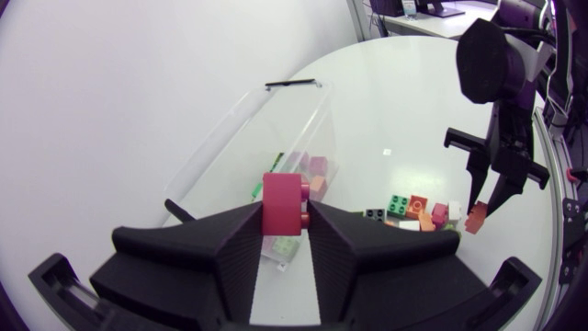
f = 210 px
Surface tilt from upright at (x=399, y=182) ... 90°
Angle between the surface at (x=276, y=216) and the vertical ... 51°
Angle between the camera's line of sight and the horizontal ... 44°
